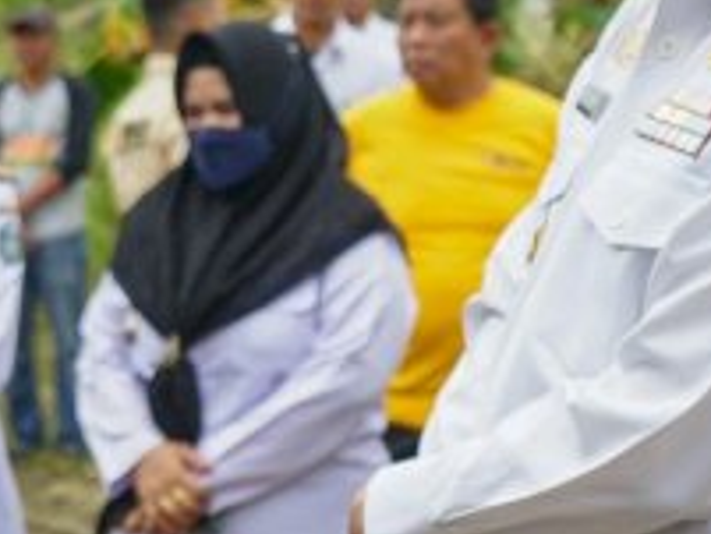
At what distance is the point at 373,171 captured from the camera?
4891 millimetres

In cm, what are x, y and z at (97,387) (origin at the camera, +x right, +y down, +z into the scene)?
(-47, 22, 415)

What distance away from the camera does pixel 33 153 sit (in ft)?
29.9

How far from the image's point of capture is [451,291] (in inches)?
186

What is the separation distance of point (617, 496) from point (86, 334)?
94.8 inches

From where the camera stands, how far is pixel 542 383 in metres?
2.06

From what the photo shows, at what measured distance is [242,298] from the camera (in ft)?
13.3

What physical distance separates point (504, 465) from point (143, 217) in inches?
91.9

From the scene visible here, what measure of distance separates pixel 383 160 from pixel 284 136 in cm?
74

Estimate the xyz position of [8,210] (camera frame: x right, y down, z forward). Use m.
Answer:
(-0.67, -0.11, 4.44)

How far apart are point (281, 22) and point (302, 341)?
3.01m

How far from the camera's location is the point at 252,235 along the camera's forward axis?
4119mm

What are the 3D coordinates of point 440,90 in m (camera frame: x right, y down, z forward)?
(0.18, -0.37, 4.89)

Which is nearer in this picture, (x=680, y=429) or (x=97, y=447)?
(x=680, y=429)

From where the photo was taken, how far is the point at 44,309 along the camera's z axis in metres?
10.0

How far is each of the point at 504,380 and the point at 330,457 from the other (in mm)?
2032

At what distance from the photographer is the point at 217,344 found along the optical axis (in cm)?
407

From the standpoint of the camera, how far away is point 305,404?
398 centimetres

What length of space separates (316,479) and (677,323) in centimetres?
220
